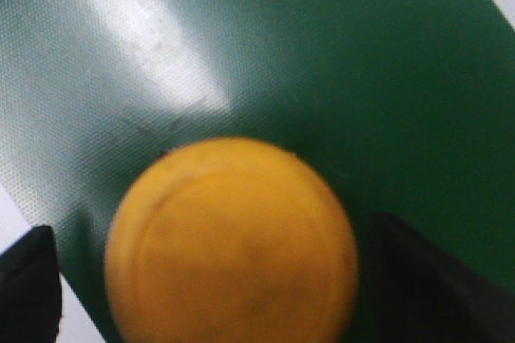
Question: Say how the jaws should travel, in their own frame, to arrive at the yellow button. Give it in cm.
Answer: 0.2 to the right, then 0.7 up, then 0.7 back

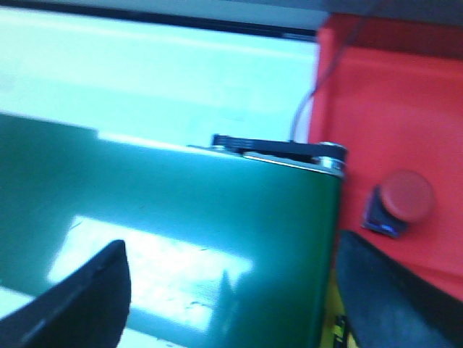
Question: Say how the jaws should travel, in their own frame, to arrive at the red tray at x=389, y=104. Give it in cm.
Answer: 16.0 to the right, then 0.0 up, then 27.0 forward

